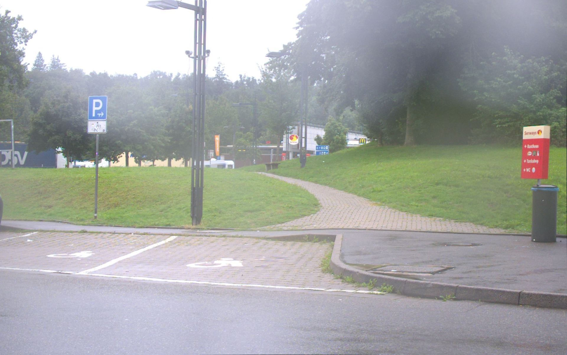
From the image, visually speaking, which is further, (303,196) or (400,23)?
(400,23)

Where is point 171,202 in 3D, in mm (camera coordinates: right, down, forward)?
(-2975, 750, 27206)

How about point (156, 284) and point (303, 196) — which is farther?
point (303, 196)

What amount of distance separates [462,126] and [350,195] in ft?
67.5

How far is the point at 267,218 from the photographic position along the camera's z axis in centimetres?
2384

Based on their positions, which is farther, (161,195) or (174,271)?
(161,195)

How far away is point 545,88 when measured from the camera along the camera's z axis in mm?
40063

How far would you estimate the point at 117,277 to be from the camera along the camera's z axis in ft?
46.7

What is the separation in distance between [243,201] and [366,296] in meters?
14.1

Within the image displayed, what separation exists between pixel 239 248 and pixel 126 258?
224cm

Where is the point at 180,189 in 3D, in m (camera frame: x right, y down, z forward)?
(-2.80, 0.42, 28.13)

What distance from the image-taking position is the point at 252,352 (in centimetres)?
823

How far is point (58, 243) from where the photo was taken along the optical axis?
19966 millimetres

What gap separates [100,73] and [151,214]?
3776mm

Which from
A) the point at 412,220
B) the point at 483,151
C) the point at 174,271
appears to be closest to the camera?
the point at 174,271

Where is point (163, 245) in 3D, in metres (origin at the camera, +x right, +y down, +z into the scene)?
(-2.21, 1.33, 18.92)

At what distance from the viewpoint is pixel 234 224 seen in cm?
2317

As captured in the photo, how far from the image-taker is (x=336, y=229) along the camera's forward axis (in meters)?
21.0

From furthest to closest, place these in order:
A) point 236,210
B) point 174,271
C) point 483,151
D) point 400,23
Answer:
point 400,23 → point 483,151 → point 236,210 → point 174,271

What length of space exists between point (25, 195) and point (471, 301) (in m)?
21.7

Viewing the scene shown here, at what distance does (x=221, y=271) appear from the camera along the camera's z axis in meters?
14.9

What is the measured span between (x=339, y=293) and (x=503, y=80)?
1291 inches

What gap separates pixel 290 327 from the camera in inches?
378
